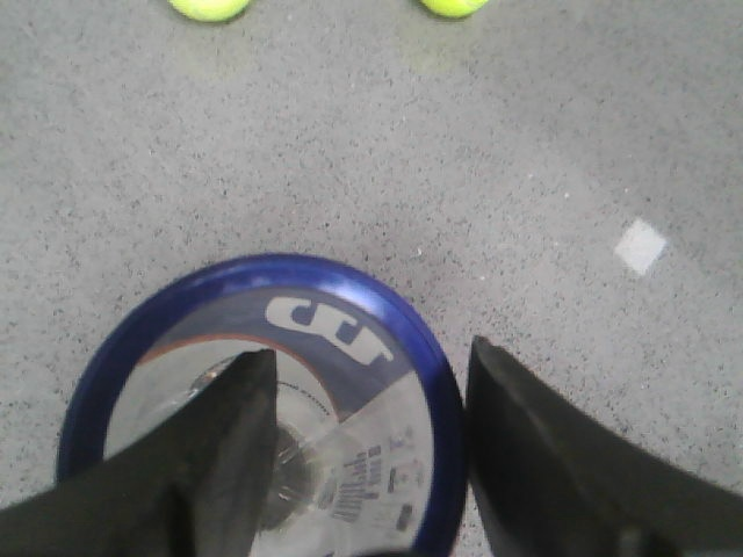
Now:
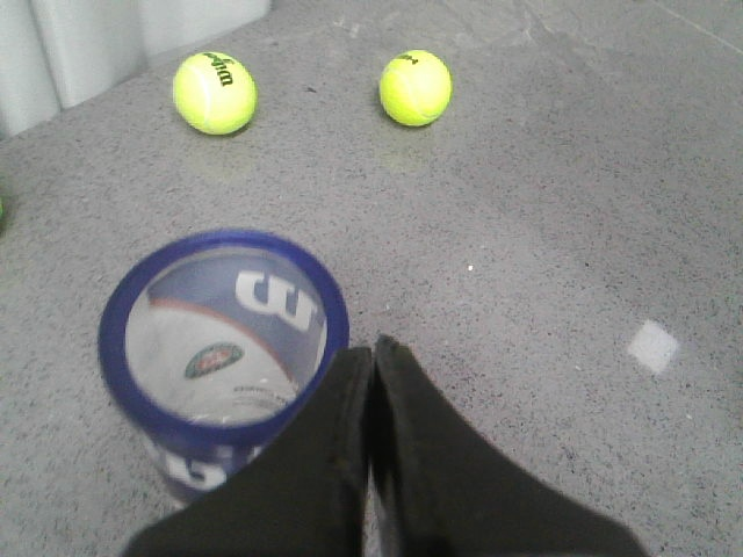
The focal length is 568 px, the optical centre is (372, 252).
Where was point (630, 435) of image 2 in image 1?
[687, 402]
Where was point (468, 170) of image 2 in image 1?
[515, 76]
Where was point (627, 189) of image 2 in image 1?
[696, 106]
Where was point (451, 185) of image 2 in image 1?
[494, 96]
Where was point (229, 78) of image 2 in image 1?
out of view
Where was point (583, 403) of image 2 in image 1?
[638, 365]
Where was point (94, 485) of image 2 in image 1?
hidden
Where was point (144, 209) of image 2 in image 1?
[120, 120]
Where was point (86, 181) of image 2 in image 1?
[43, 81]
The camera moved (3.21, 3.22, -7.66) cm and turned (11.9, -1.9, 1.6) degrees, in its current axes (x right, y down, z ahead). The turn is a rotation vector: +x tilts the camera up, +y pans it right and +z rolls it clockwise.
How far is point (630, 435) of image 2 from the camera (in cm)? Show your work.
In image 1: (687, 402)
Lens distortion: small
Corrected for the turn = (687, 402) rotated by (-11.9, 1.9, -1.6) degrees = (746, 532)
Parallax in x = 746 - 630 = 116 px
Pixels from centre = 746 - 372 = 374 px
Depth = (focal length * move right - pixels from centre * move ahead) / parallax = (568 * 3.21 - 374 * (-7.66)) / 116 = (1823.28 - (-2864.84)) / 116 = 4688.12 / 116 = 40.4 cm
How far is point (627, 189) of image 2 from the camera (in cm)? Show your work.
In image 1: (696, 106)
Lens distortion: small
Corrected for the turn = (696, 106) rotated by (-11.9, 1.9, -1.6) degrees = (708, 216)
Parallax in x = 708 - 627 = 81 px
Pixels from centre = 708 - 372 = 336 px
Depth = (focal length * move right - pixels from centre * move ahead) / parallax = (568 * 3.21 - 336 * (-7.66)) / 81 = (1823.28 - (-2573.76)) / 81 = 4397.04 / 81 = 54.3 cm
